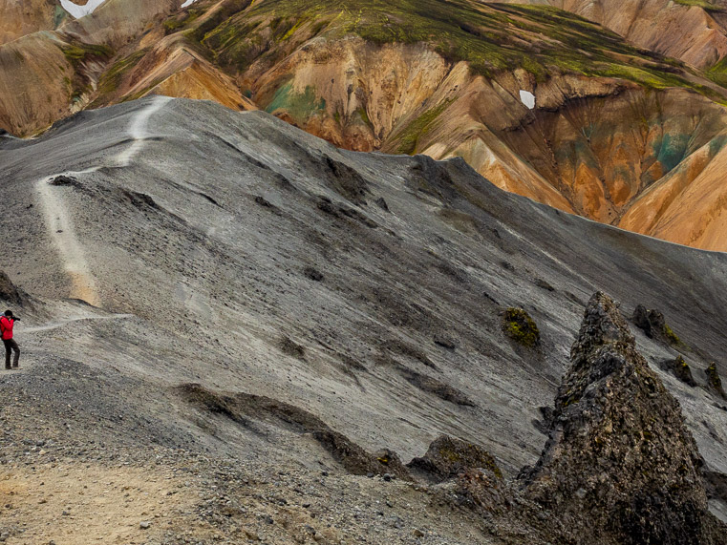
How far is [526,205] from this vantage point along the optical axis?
6765 cm

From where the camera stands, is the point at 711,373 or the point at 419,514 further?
the point at 711,373

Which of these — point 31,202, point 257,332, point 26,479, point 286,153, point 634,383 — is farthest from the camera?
point 286,153

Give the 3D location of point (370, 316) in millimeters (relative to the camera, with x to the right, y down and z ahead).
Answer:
(332, 1610, 35794)

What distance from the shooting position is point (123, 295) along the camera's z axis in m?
26.0

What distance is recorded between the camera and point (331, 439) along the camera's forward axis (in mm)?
18945

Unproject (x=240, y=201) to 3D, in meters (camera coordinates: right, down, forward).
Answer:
(-4.77, -2.76, 41.14)

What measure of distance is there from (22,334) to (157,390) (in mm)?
3864

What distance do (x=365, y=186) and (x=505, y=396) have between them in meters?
21.3

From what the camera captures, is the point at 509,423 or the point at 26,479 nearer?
the point at 26,479

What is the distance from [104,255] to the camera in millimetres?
28774

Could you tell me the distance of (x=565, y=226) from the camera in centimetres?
6738

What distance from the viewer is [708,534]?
18494mm

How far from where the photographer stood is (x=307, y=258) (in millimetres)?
38609

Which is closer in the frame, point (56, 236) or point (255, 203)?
point (56, 236)

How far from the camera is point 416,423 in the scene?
2668 centimetres

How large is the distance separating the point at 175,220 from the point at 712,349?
35.6 m

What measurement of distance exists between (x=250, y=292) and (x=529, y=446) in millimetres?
9824

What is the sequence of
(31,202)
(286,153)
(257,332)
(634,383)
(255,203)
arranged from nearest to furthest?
(634,383) → (257,332) → (31,202) → (255,203) → (286,153)

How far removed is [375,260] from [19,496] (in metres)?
30.9

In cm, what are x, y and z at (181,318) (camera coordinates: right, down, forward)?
(-451, 121, 2594)

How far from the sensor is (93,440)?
49.8 ft

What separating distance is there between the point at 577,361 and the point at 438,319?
57.5 feet
